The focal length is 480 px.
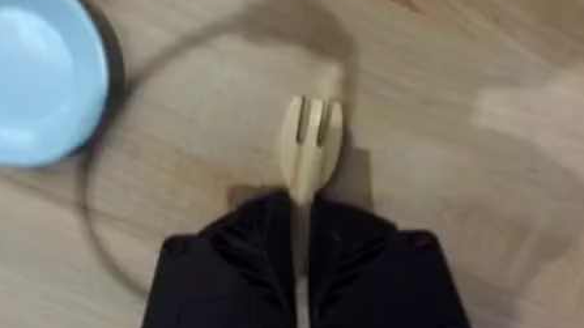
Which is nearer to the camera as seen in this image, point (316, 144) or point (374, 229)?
point (374, 229)

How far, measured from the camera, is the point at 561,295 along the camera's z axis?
217 mm

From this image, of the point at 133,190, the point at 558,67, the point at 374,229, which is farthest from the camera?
the point at 133,190

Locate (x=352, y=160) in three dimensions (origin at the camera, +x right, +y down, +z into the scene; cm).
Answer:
(2.6, -0.2, 20.3)

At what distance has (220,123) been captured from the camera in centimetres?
20.1

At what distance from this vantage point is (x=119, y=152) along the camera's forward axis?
20.6cm

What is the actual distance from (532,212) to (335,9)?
121mm

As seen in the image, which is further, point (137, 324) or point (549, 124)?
point (137, 324)

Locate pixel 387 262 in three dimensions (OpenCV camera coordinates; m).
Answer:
(0.030, 0.031, 0.153)

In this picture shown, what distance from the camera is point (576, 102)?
0.194 metres

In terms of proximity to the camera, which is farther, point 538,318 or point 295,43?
point 538,318

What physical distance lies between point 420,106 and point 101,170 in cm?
13.9

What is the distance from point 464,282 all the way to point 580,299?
0.054 metres

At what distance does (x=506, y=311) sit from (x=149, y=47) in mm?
196

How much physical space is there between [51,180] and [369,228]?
0.140 metres

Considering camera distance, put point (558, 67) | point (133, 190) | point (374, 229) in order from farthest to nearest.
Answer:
point (133, 190)
point (558, 67)
point (374, 229)

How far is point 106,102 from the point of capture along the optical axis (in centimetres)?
19.3

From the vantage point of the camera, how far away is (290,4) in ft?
0.616

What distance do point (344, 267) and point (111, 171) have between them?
4.50 inches

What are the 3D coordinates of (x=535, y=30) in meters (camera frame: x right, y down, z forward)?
(0.096, -0.052, 0.187)

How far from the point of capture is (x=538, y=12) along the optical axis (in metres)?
0.185

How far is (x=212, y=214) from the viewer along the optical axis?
0.212 m

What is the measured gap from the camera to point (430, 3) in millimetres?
186
